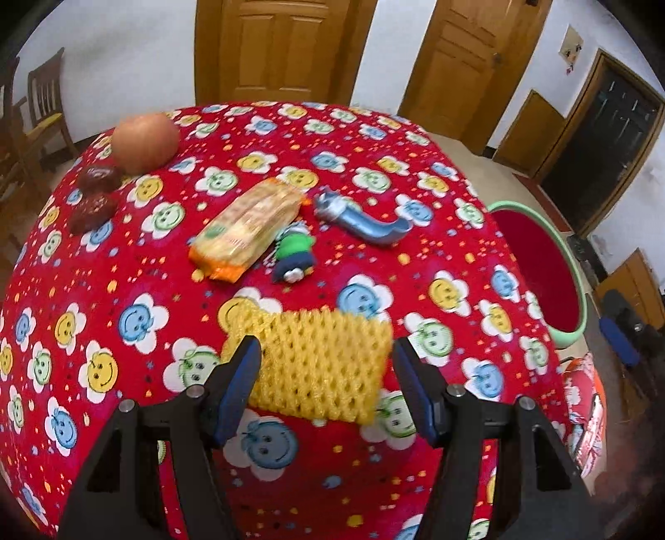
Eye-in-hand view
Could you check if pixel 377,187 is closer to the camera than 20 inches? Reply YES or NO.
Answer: YES
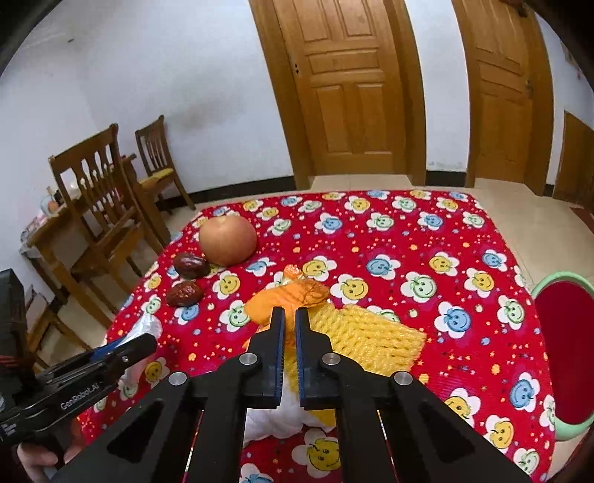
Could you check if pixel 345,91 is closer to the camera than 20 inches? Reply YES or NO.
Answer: NO
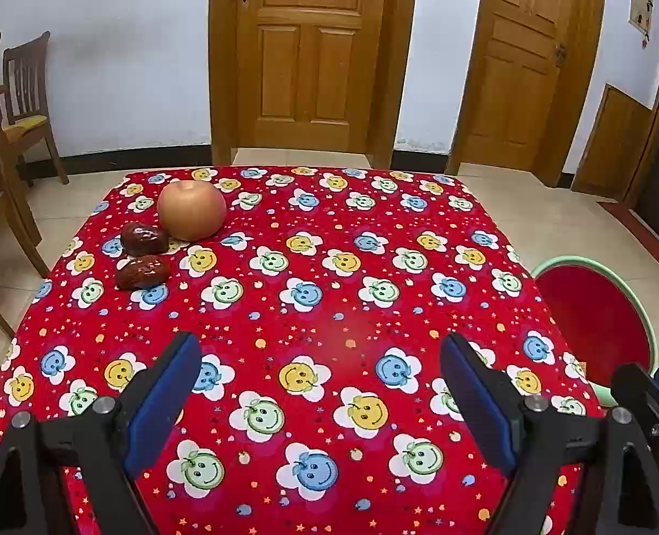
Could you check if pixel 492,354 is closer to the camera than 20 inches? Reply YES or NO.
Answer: YES
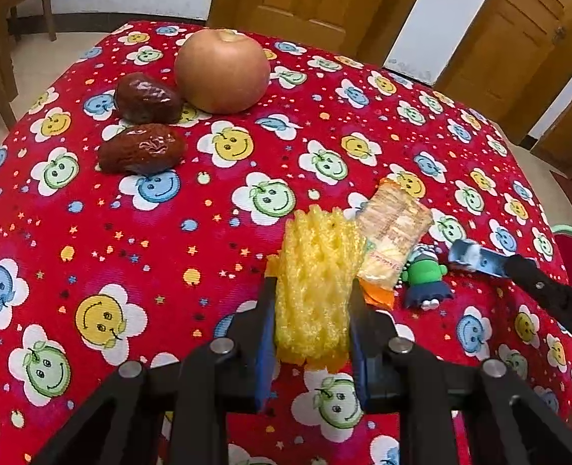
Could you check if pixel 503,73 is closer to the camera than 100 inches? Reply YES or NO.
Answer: YES
